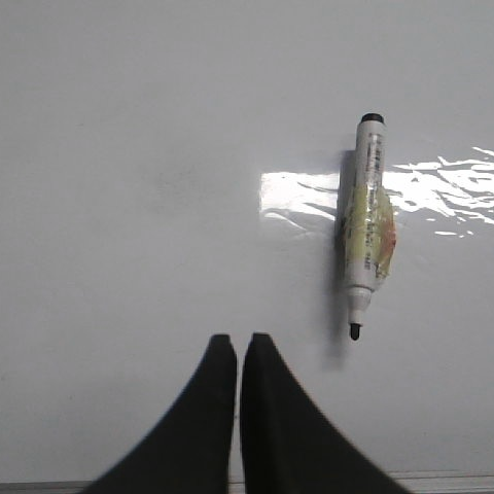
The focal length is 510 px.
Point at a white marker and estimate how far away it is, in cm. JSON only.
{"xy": [364, 239], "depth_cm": 25.8}
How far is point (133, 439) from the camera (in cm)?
24.5
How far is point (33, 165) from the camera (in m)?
0.296
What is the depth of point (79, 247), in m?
0.279
